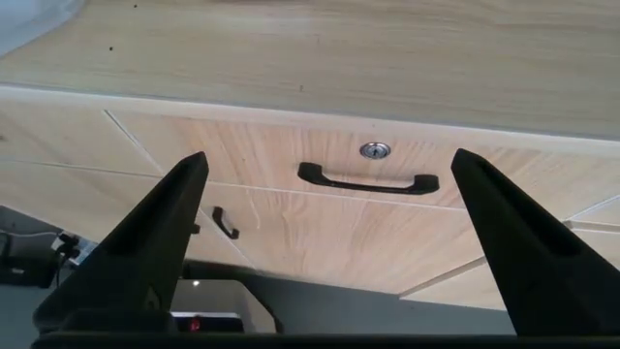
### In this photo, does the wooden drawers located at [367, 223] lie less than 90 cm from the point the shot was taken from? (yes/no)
yes

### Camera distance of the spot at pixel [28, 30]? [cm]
Around 25.8 cm.

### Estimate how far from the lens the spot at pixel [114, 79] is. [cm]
Looks like 25.1 cm.

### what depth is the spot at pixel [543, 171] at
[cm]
28.6 cm from the camera.

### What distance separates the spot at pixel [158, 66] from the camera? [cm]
25.7 cm.

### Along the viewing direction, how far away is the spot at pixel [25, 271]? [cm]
Estimated at 103.2 cm.

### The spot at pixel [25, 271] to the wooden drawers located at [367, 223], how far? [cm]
The distance is about 118.8 cm.

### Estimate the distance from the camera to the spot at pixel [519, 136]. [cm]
About 24.7 cm.

